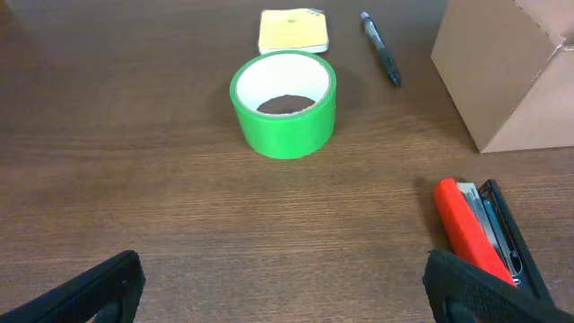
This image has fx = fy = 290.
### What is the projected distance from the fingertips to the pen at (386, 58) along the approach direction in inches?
Approximately 10.2 inches.

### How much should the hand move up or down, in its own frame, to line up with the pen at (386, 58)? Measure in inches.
Up: 1.4 inches.

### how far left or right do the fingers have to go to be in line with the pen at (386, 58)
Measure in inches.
Right: 4.2 inches.

